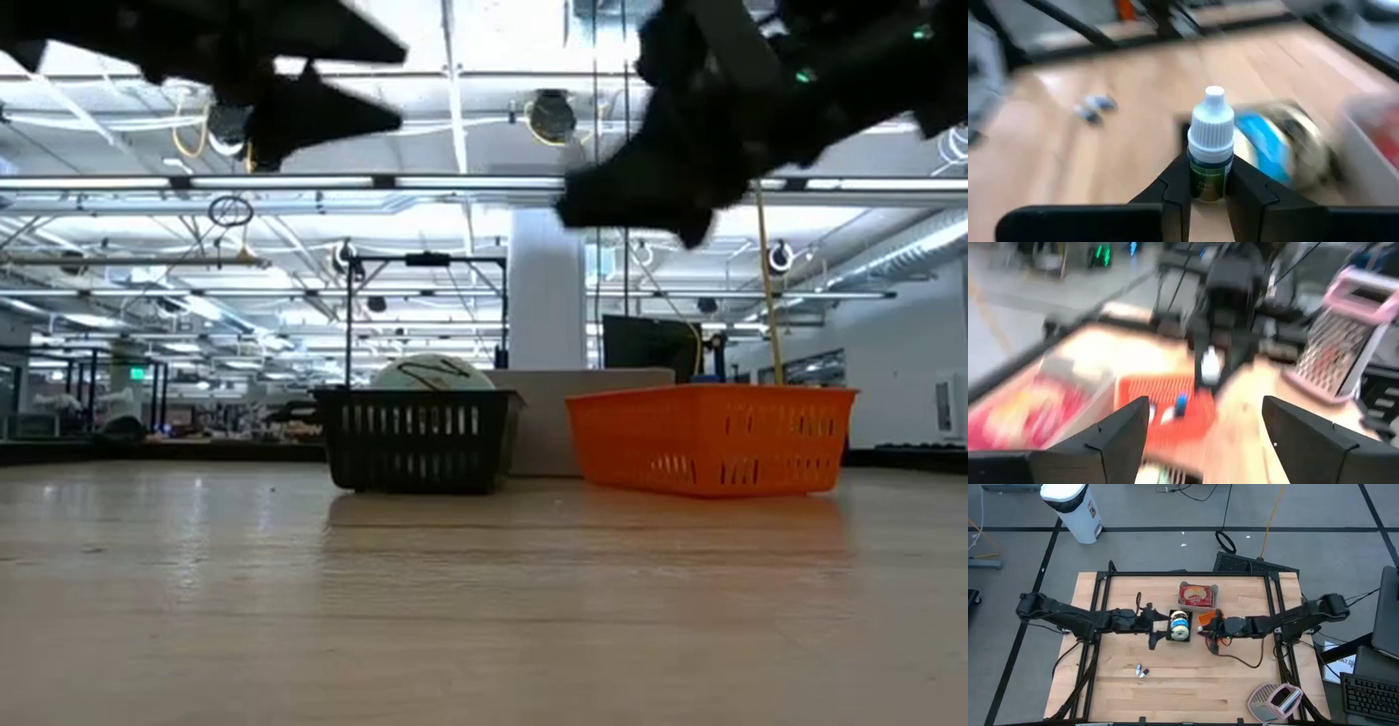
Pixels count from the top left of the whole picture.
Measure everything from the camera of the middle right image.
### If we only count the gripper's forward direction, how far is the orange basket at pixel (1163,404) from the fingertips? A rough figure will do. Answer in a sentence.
For the fingertips to be even with the orange basket at pixel (1163,404), the arm must advance 27 centimetres.

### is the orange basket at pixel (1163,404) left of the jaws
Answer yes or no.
yes

